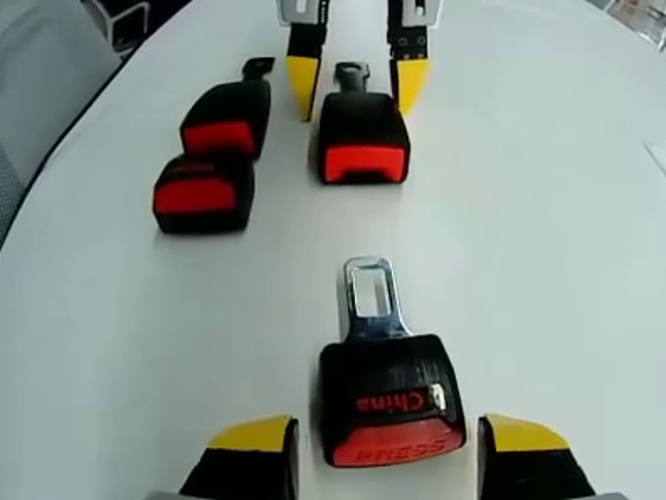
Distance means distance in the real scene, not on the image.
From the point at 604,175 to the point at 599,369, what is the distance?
0.574 feet

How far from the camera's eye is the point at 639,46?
574 millimetres

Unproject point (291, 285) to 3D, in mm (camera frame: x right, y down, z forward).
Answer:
(-20, 17, 169)

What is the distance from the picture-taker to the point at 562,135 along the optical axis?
0.25 m

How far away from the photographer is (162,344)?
5.96 inches

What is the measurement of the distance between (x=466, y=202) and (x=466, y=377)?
4.18 inches

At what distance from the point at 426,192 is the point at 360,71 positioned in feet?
0.48

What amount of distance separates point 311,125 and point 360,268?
12.8cm

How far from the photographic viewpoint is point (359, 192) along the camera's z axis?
0.20m

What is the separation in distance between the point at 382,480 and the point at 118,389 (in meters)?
0.12

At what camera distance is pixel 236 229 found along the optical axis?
18.9 centimetres

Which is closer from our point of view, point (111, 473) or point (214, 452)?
point (214, 452)

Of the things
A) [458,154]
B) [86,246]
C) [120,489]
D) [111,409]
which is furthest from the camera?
[458,154]

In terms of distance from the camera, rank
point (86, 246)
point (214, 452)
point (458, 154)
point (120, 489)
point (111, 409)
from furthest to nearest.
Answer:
1. point (458, 154)
2. point (86, 246)
3. point (111, 409)
4. point (120, 489)
5. point (214, 452)

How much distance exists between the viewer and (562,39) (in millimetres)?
437

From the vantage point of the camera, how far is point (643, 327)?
0.481 feet

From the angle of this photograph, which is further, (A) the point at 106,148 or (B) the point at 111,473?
(A) the point at 106,148

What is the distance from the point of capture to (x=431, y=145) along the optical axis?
0.762 ft

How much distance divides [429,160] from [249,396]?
0.579ft

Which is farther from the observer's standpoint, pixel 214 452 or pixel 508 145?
pixel 508 145

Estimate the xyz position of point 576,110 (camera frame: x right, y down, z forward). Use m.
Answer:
(0.246, -0.151, 0.286)

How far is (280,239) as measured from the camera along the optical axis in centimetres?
18.5

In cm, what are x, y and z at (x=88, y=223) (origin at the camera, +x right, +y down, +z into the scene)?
(-16.6, -2.0, 19.8)
